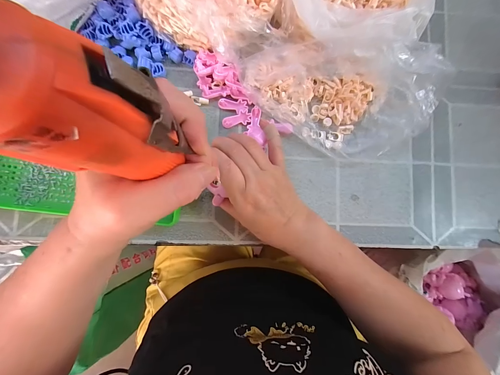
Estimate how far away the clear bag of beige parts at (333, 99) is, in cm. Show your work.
Opposite edges: (239, 71), (452, 70)
Real size ≈ 26.6 cm
Size in the image = √((452 - 239)² + (71 - 70)²) = 213 px
Focal length ≈ 240 px
Distance from the camera = focal length × real size / size in the image = 240 × 26.6 / 213 = 30.0 cm
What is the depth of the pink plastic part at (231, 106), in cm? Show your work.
Opposite edges: (217, 104), (248, 107)
Real size ≈ 4.2 cm
Size in the image = √((248 - 217)² + (107 - 104)²) = 31 px
Distance from the camera = focal length × real size / size in the image = 240 × 4.2 / 31 = 32.5 cm
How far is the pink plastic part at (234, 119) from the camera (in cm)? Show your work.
Opposite edges: (221, 121), (251, 116)
Real size ≈ 4.1 cm
Size in the image = √((251 - 221)² + (121 - 116)²) = 30 px
Distance from the camera = focal length × real size / size in the image = 240 × 4.1 / 30 = 32.8 cm
